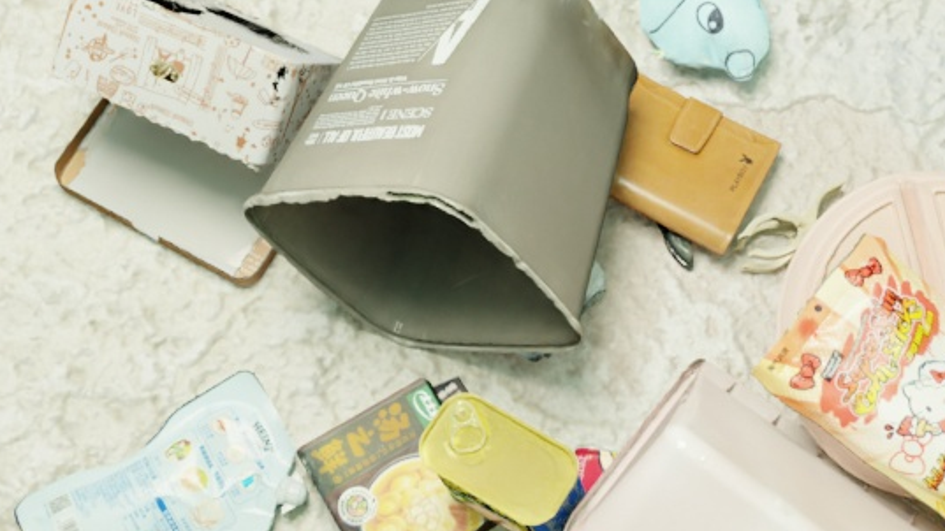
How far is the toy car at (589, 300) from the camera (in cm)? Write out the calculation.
Endpoints: (604, 269), (532, 363)
True size: about 8.6 cm
Apparent size = sqrt((604 - 532)^2 + (363 - 269)^2) = 118 px
Focal length: about 1610 px
Distance from the camera = focal length * true size / apparent size = 1610 * 8.6 / 118 = 117.3 cm
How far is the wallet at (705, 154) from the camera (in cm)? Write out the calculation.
Endpoints: (629, 96), (772, 168)
True size: about 11.9 cm
Apparent size = sqrt((772 - 629)^2 + (168 - 96)^2) = 160 px
Distance from the camera = focal length * true size / apparent size = 1610 * 11.9 / 160 = 119.7 cm
